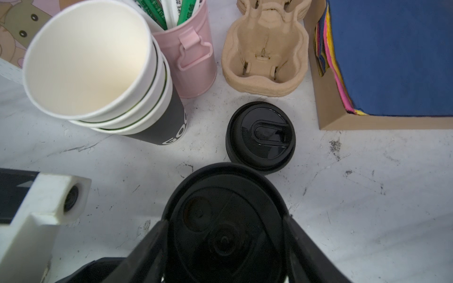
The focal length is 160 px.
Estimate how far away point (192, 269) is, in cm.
8.7
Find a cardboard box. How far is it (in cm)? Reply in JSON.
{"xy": [335, 119], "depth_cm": 19.5}
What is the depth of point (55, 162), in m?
0.238
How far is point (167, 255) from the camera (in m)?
0.071
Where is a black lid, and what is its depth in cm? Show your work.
Location: (260, 143)
Edges: (228, 124), (294, 149)
Apparent size = √((294 − 228)² + (149 − 124)²) = 71 px
Real size ≈ 8.3 cm
Distance from the camera = focal length × real size / apparent size = 160 × 8.3 / 71 = 18.7 cm
